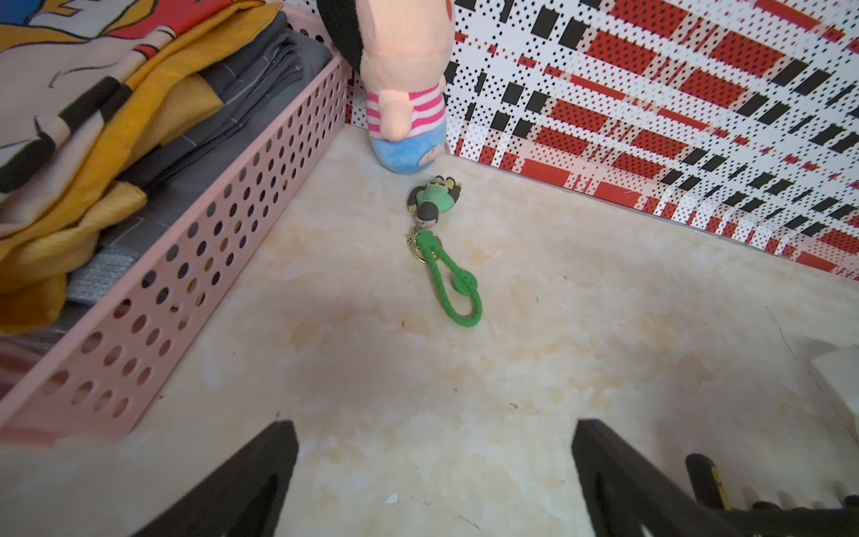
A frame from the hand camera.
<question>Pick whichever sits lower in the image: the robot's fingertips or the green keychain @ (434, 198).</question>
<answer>The robot's fingertips.</answer>
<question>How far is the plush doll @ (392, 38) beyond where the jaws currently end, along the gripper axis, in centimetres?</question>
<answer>19.3 cm.</answer>
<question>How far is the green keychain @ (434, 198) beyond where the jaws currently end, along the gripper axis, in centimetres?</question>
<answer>22.0 cm.</answer>
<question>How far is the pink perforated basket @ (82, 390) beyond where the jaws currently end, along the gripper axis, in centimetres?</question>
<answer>2.5 cm.</answer>
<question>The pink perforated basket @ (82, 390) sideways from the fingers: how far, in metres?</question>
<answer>Left by 0.142 m.</answer>
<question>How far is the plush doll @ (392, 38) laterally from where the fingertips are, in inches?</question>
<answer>Left by 1.2 in.</answer>
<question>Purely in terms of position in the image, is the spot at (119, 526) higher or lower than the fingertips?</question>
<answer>Lower.</answer>
